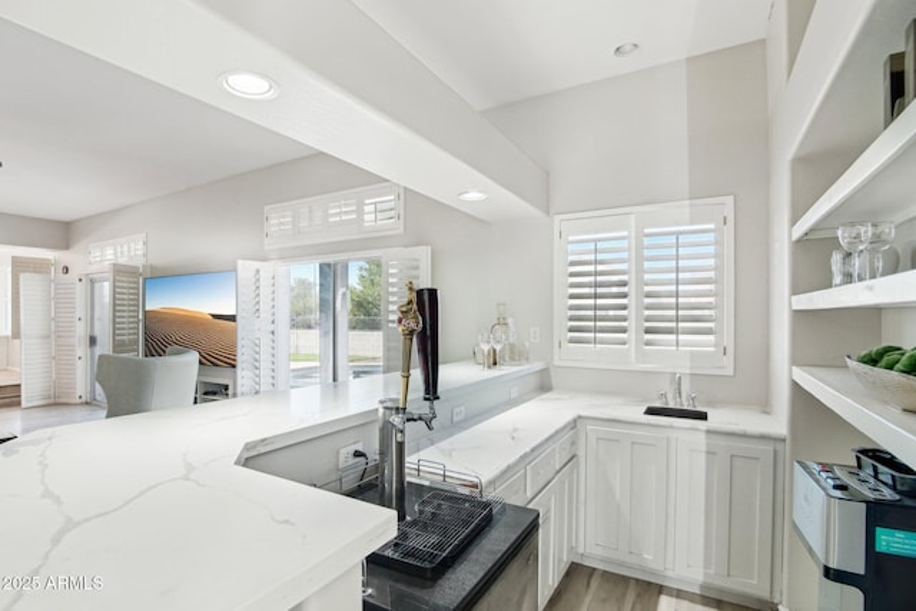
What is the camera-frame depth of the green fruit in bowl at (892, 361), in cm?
118.6
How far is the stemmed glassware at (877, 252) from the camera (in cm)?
141.4
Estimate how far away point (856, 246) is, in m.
1.443
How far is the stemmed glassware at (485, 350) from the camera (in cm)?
321.7
